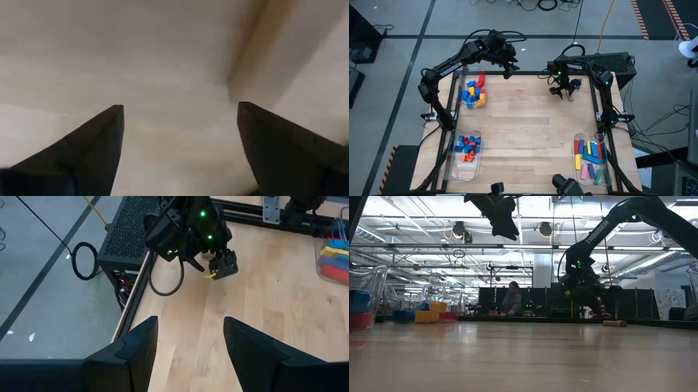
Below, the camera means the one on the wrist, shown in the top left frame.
The sideways correction needed to align the end effector with the tan wooden bar near (289, 27) is 40 mm to the right.
From where the picture was taken, the tan wooden bar near (289, 27) is about 96 mm away.
